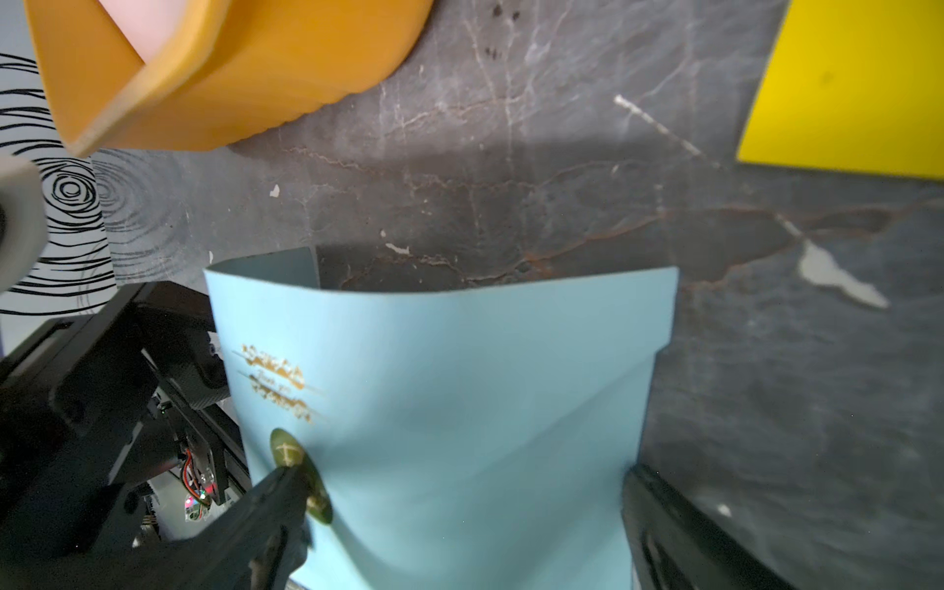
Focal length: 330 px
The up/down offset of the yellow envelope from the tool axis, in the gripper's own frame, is ninety-one millimetres up.
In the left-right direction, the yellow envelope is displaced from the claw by seventy-two millimetres to the right.
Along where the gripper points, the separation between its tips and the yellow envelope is eight millimetres.
